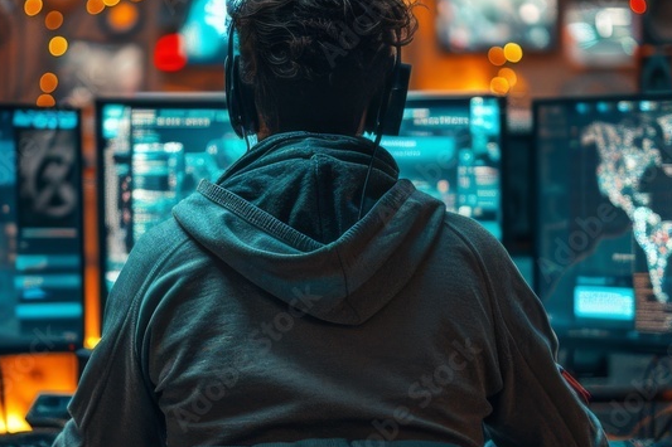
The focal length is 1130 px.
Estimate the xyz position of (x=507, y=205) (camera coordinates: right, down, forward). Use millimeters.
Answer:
(322, -33, 2130)

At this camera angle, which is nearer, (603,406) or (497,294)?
(497,294)

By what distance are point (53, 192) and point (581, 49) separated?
6.66 feet

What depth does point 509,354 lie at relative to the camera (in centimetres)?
127

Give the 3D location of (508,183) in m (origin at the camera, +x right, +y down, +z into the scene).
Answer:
(0.33, -0.08, 2.17)

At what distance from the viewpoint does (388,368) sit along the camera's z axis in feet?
3.84

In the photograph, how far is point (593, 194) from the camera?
195 cm

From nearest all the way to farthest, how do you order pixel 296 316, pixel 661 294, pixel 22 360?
pixel 296 316 → pixel 661 294 → pixel 22 360

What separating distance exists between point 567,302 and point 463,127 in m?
0.38

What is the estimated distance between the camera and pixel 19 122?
77.9 inches

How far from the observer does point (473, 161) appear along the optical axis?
82.8 inches

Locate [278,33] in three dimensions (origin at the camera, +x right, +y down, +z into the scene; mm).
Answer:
(-66, -217, 1279)

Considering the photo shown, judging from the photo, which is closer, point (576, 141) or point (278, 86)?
point (278, 86)

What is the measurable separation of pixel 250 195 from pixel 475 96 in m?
0.96

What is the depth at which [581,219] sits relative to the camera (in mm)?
1958

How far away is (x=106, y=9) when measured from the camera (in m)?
3.50

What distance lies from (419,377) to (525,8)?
251 cm

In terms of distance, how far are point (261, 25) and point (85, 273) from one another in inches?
35.0

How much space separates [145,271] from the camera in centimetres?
124

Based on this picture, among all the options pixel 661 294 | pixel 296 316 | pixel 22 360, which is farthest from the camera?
pixel 22 360

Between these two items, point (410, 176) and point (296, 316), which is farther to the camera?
point (410, 176)

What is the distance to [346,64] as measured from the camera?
129 centimetres

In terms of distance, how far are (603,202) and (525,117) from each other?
58.0 inches
